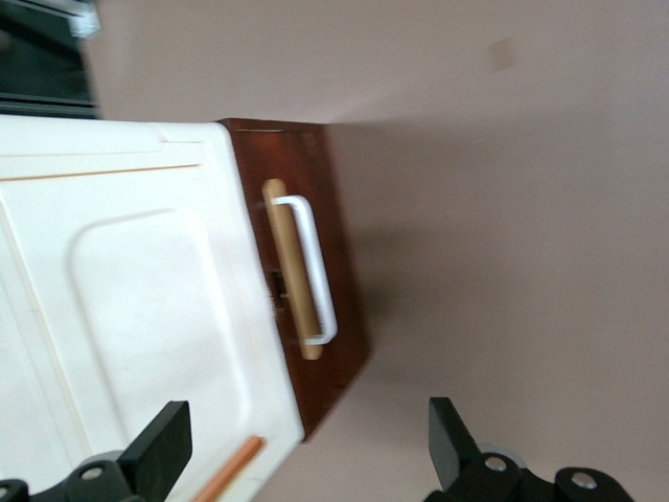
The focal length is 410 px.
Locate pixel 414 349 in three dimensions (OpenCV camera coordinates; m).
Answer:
(0.110, 0.134, 0.581)

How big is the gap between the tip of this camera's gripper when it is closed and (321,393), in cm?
33.7

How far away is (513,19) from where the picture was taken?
420 millimetres

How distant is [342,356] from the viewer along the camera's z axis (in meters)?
0.531

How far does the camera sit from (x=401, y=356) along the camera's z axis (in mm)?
592

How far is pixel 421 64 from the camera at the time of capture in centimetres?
47.1

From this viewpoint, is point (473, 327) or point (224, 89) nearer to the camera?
point (473, 327)

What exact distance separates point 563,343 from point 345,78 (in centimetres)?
42.4

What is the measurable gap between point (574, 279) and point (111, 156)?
47.7 centimetres

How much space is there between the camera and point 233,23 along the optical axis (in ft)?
1.834

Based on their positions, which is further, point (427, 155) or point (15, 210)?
point (427, 155)

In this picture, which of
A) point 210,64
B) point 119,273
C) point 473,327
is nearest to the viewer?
point 119,273

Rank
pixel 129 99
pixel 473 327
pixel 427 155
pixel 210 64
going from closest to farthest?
pixel 427 155 → pixel 473 327 → pixel 210 64 → pixel 129 99

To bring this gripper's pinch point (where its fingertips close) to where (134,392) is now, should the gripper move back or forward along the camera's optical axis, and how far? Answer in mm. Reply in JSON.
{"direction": "forward", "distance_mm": 118}

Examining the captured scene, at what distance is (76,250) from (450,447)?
250 millimetres

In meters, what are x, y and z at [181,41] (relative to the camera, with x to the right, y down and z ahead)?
(-0.234, -0.323, 0.604)

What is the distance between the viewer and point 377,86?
49.9 centimetres

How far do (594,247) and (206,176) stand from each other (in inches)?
16.28

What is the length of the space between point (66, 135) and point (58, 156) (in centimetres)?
1.6

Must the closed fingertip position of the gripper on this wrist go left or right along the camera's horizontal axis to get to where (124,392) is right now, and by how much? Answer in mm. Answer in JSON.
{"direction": "left", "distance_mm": 134}

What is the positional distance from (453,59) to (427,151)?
0.342 feet

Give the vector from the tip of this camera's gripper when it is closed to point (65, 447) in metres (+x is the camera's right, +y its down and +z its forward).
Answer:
(-0.152, 0.062, 0.079)

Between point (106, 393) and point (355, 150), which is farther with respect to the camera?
point (355, 150)

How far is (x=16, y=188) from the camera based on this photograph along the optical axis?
0.232m

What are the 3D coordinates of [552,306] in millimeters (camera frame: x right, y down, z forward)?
(257, 60, 482)

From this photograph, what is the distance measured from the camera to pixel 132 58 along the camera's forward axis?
0.652 meters

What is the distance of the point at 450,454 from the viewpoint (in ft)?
0.393
